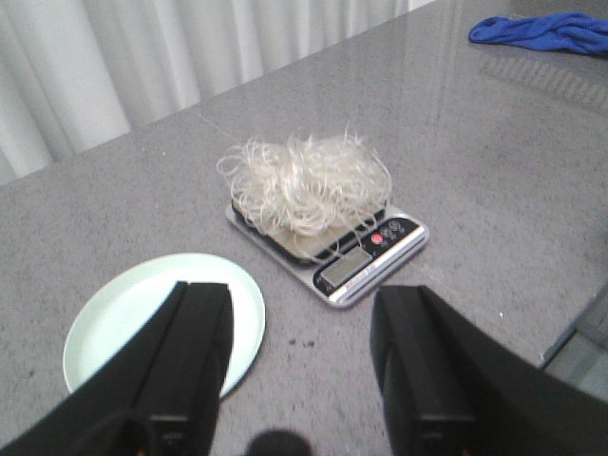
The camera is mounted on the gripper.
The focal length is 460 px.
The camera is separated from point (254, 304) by 0.45 metres.
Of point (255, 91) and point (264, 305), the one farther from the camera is point (255, 91).
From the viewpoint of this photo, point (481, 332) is 0.09 metres away.
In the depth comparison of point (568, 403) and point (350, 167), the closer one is point (568, 403).
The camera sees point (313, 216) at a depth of 0.48 metres.
